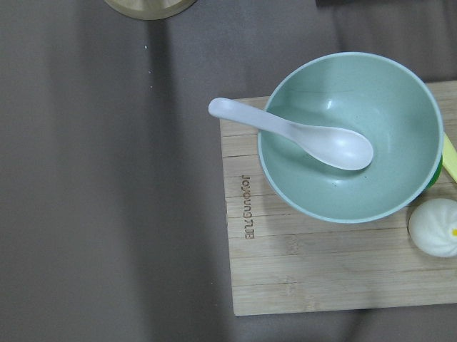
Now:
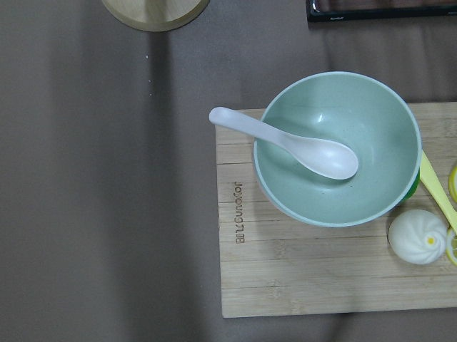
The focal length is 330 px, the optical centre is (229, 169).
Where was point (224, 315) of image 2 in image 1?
[236, 314]
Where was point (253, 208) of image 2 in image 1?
[262, 202]
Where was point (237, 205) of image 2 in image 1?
[245, 199]
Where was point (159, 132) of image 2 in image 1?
[162, 125]
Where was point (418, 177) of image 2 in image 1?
[440, 164]
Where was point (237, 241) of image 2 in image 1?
[246, 237]
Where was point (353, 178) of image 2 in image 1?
[368, 168]
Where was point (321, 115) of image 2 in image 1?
[331, 100]
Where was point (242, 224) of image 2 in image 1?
[251, 219]
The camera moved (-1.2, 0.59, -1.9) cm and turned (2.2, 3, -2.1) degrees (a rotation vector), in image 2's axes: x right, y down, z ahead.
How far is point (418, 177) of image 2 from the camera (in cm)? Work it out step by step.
In image 1: (440, 164)
Lens distortion: small
With the camera's turn undone = (440, 164) rotated by (-2.2, -3, 2.1) degrees = (416, 184)
Parallax in y = 184 - 177 = 7 px, too small to triangulate
Depth by eye ≈ 34.1 cm
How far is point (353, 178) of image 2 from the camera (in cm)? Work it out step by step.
In image 1: (368, 168)
Lens distortion: small
With the camera's turn undone = (368, 168) rotated by (-2.2, -3, 2.1) degrees = (348, 185)
Parallax in y = 185 - 178 = 7 px, too small to triangulate
Depth by eye ≈ 32.0 cm
